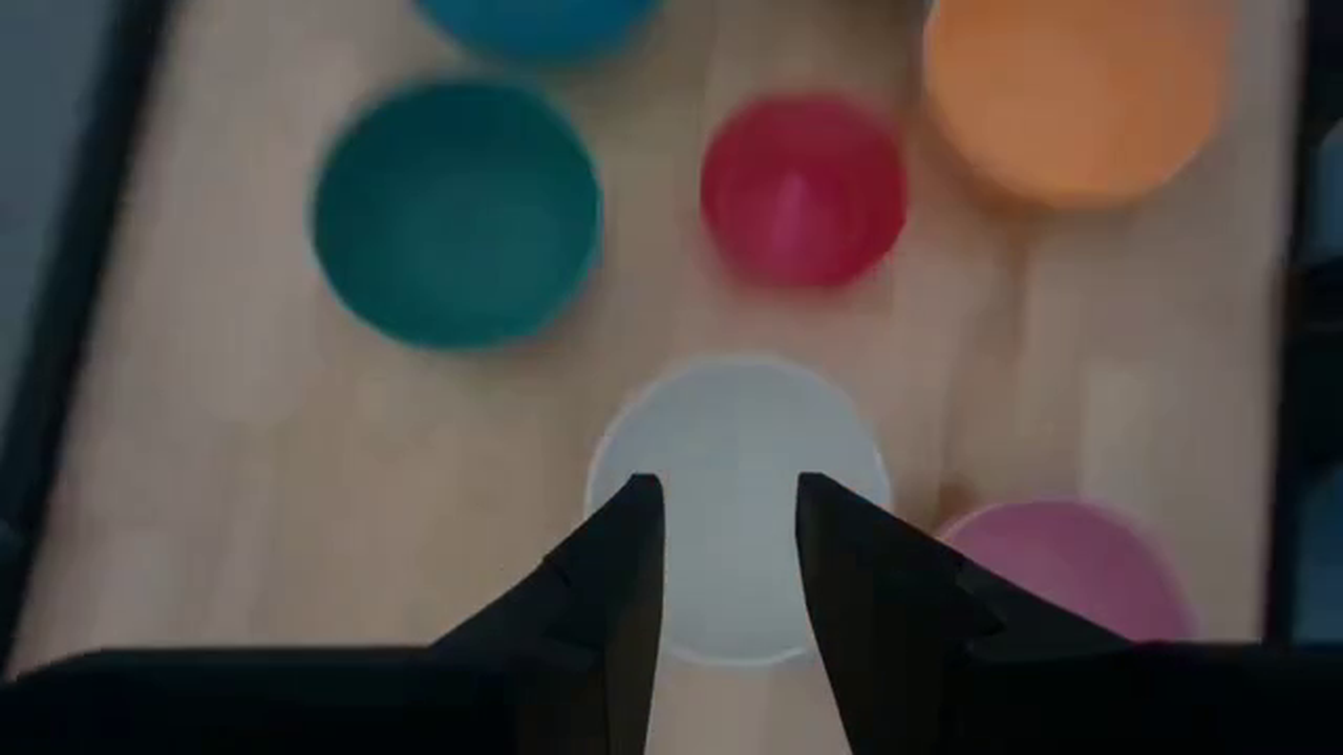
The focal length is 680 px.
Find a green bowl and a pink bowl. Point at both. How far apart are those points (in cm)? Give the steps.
Green bowl: at (458, 191), depth ≈ 40.3 cm
Pink bowl: at (1060, 546), depth ≈ 37.2 cm
Difference across the image ≈ 39.8 cm
Depth difference = 40.3 − 37.2 = 3.1 cm
Distance = √(difference across the image² + depth difference²) = √(39.8² + 3.1²) = 39.9 cm
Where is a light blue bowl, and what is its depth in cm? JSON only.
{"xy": [576, 34], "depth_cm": 36.1}
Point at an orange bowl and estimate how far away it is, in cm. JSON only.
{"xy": [1075, 84], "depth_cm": 43.8}
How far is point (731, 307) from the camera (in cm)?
41.8
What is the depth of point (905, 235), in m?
0.426
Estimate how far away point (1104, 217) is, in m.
0.432
